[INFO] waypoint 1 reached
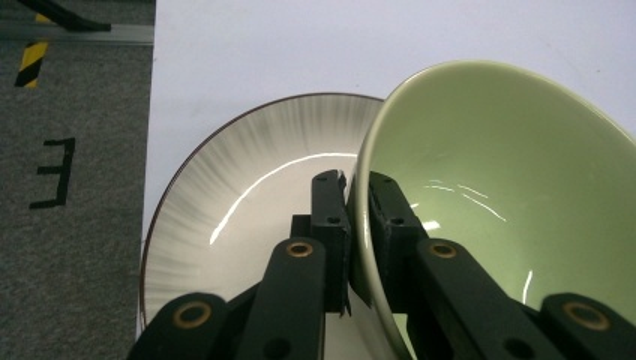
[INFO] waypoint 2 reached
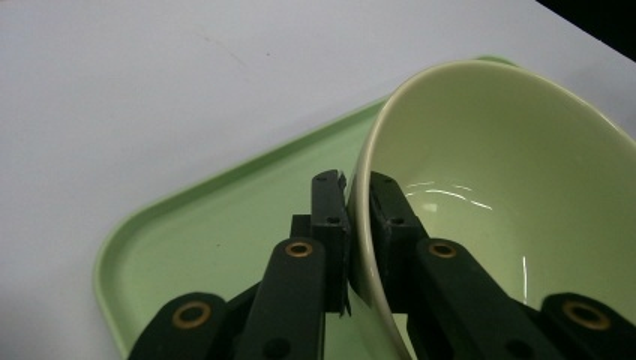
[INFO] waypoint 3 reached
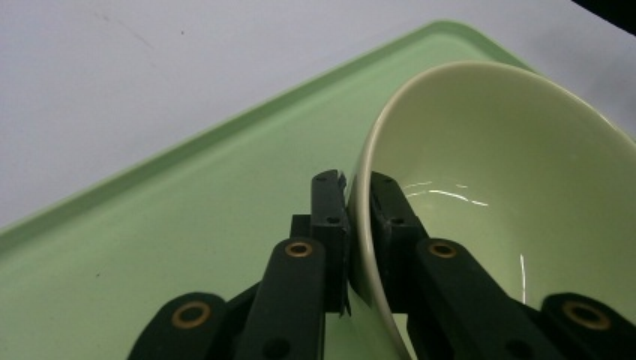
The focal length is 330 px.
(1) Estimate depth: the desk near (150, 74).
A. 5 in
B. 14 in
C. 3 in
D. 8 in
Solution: D. 8 in
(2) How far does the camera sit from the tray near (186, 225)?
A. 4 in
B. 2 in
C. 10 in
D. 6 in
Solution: D. 6 in
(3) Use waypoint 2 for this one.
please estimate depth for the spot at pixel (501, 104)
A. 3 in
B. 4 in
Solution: B. 4 in
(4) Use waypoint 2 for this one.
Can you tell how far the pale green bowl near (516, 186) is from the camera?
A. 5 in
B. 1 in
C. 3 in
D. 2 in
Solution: A. 5 in
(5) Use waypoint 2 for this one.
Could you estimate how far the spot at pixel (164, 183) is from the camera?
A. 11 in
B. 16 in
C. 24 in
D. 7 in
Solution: D. 7 in
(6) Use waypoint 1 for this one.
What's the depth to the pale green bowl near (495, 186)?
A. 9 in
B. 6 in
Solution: B. 6 in
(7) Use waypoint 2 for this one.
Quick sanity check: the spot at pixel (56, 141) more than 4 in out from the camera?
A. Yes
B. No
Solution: A. Yes
